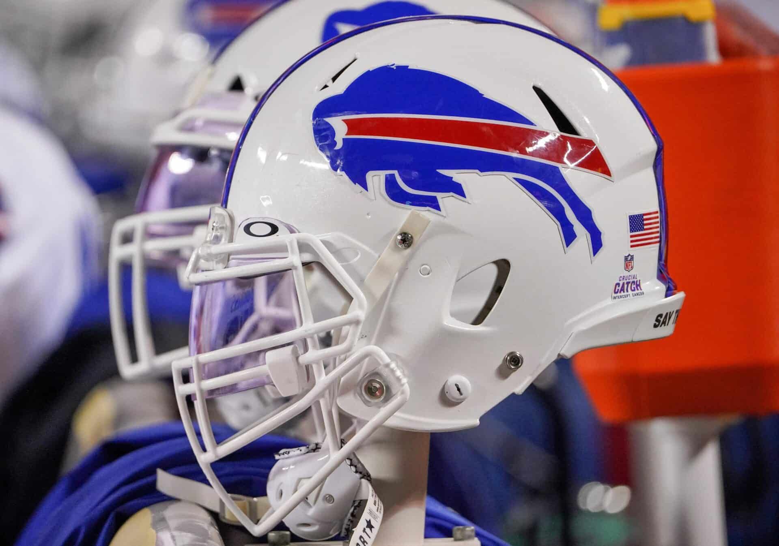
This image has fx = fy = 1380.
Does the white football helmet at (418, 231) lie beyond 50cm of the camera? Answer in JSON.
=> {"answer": true}
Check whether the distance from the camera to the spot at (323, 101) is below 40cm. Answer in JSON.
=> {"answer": false}
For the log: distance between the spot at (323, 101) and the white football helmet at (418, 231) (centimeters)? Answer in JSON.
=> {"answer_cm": 10.8}
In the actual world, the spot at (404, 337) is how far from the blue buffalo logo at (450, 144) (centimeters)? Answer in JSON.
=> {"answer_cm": 12.8}
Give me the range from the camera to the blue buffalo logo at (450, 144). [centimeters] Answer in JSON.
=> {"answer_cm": 88.9}
